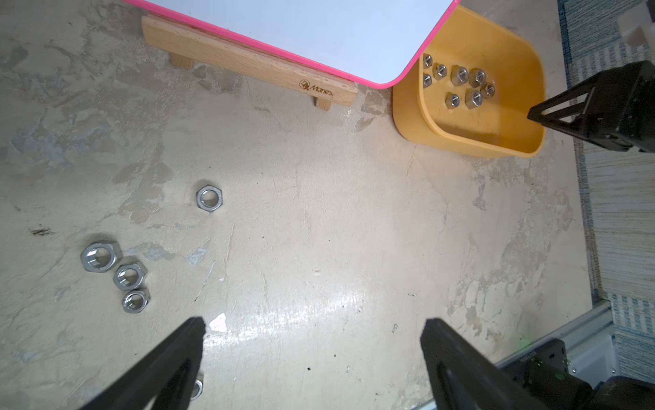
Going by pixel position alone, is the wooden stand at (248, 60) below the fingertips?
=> no
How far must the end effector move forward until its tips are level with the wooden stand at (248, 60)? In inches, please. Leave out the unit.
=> 6.6
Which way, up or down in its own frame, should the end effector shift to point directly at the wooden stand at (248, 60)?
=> up
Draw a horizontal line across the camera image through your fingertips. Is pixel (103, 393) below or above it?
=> below
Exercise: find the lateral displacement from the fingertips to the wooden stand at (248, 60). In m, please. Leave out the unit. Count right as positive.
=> -0.059
